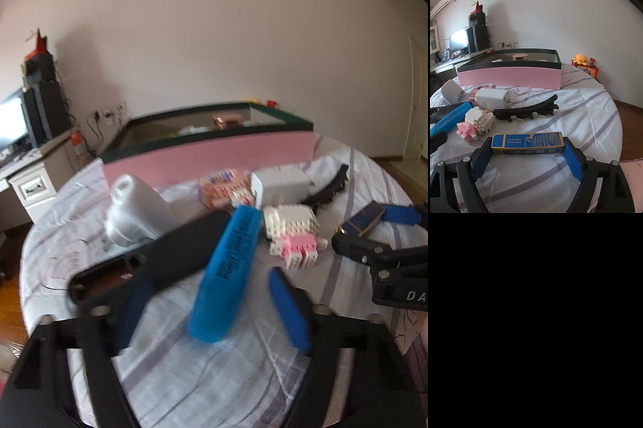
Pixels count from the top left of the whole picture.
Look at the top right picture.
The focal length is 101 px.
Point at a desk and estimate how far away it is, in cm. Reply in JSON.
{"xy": [447, 63], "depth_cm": 91.3}
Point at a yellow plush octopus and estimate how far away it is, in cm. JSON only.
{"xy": [580, 59], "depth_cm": 91.0}
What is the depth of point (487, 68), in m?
0.20
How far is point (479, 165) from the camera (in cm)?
6.9
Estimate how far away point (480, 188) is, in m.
0.07
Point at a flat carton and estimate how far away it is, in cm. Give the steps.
Pixel: (527, 142)
Edge pixels: (527, 133), (528, 154)
Size in pixels = sqrt((528 - 527)^2 + (154 - 133)^2) = 21 px
True size: about 2.2 cm
Distance = focal length * true size / size in pixels = 101 * 2.2 / 21 = 10.6 cm
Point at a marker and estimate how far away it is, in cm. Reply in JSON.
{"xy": [450, 117], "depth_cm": 12.3}
